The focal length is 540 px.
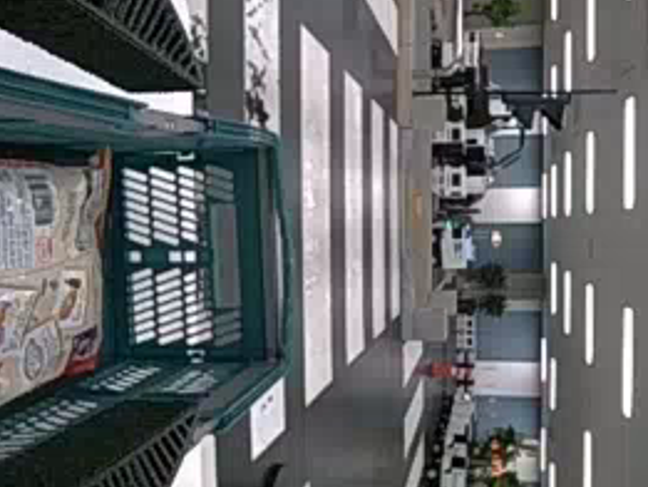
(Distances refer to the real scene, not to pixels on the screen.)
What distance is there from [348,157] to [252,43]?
67.70 inches

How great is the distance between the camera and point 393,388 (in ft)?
19.897

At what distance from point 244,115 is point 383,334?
3.449 meters

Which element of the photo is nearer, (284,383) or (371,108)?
(284,383)

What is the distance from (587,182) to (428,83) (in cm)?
344.1

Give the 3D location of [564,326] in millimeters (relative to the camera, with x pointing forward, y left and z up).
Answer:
(10455, -4937, -1714)

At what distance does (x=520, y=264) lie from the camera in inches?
517.84

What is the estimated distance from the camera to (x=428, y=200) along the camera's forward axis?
775.0cm

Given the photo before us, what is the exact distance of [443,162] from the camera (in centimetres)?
910.0

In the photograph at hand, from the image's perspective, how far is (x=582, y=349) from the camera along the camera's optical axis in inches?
328.21

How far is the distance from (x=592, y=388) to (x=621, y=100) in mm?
4250

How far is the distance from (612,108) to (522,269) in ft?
23.582

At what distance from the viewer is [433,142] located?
8.915 meters

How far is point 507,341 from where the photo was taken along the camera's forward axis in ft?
43.412

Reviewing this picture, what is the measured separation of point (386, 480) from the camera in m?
5.658

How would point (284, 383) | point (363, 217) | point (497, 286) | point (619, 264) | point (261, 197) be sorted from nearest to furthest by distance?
point (261, 197), point (284, 383), point (363, 217), point (619, 264), point (497, 286)

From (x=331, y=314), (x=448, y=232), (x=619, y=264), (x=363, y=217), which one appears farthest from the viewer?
(x=448, y=232)

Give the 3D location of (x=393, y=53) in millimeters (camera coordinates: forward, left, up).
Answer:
(6075, -803, 2163)

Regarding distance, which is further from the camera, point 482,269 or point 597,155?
point 482,269

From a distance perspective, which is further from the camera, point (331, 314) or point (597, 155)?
point (597, 155)

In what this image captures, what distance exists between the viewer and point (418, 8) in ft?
23.594

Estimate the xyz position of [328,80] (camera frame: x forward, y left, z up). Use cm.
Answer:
(370.6, -4.6, 111.0)

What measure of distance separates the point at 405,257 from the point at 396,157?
1.321m
